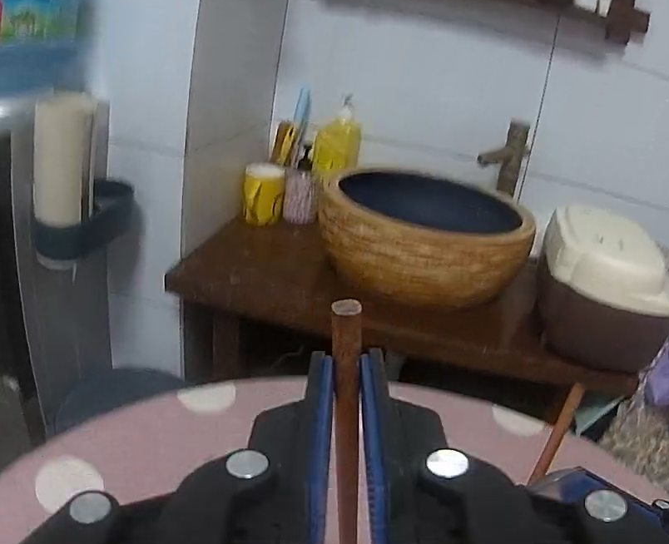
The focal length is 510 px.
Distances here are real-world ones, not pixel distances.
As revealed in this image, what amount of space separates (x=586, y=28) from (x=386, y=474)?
3.671ft

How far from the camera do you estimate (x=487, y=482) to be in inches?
2.94

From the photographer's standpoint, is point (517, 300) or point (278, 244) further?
point (278, 244)

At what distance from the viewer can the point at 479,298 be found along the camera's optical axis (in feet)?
2.601

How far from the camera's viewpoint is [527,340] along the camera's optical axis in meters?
0.760

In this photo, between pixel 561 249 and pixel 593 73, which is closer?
pixel 561 249

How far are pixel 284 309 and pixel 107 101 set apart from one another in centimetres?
46.6

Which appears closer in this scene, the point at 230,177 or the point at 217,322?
the point at 217,322

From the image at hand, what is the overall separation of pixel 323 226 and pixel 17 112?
1.714 ft

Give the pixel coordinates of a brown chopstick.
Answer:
[346, 343]

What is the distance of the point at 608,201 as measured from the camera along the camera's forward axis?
1041mm

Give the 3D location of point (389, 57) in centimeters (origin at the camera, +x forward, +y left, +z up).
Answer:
(102.6, -11.8, 46.0)

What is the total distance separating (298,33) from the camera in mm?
1047

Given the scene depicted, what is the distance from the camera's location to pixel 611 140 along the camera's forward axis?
3.233ft

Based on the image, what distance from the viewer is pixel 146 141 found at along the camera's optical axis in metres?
0.791

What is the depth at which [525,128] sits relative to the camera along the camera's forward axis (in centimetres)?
94.3

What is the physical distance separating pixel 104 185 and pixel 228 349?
1.144 feet

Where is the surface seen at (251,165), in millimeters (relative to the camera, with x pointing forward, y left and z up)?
(1088, 182, 232)
